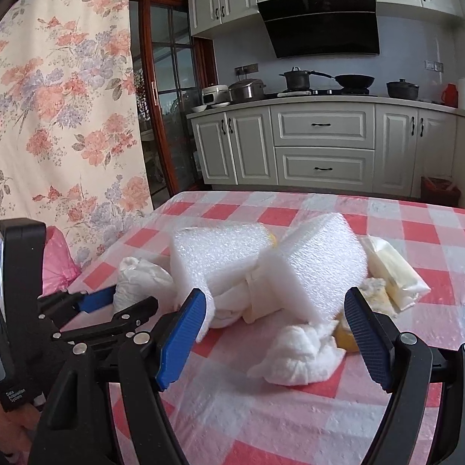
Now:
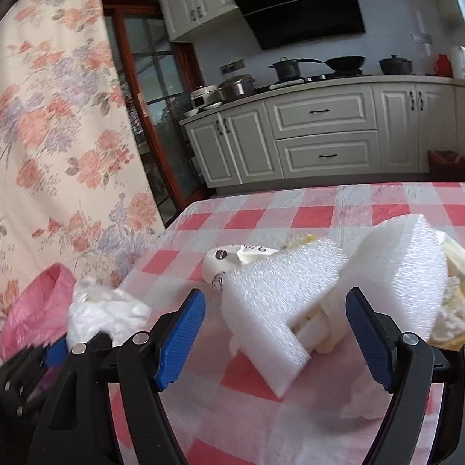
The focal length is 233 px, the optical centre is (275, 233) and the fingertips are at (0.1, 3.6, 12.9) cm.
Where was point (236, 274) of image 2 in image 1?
[178, 235]
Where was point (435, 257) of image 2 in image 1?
[351, 252]
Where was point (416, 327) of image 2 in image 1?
[315, 306]
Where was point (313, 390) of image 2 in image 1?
[234, 352]
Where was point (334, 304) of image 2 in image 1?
[258, 279]
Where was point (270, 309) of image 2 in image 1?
[197, 266]
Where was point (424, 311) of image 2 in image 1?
[326, 294]
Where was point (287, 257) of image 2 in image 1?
[220, 231]
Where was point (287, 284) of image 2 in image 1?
[215, 251]
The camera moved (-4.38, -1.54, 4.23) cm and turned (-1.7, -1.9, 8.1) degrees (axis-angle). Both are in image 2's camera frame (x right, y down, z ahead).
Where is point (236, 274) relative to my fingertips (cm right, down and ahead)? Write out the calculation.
In image 1: (178, 235)
Lens distortion: too large to triangulate
Depth by eye: about 11.9 cm
Right of the camera = (x - centre x) * depth / focal length = (236 - 275) * 11.9 / 233 = -2.0 cm
Down from the camera = (y - centre y) * depth / focal length = (274 - 233) * 11.9 / 233 = 2.1 cm
From the fingertips = (right, down, depth) - fingertips = (-2.0, 2.1, 11.9) - (0.1, 3.6, 12.9) = (-2.1, -1.5, -1.0) cm
If I closed now, would that point be between the fingertips? maybe
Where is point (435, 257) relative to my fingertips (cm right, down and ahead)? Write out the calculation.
In image 1: (351, 252)
Lens distortion: too large to triangulate
Depth by eye: about 13.0 cm
Right of the camera: about 10.9 cm
Down from the camera: about 1.6 cm
From the fingertips = (right, down, depth) - fingertips = (10.9, 1.6, 13.0) - (0.1, 3.6, 12.9) = (10.8, -2.0, 0.1) cm
If I closed now, would that point be between the fingertips? no
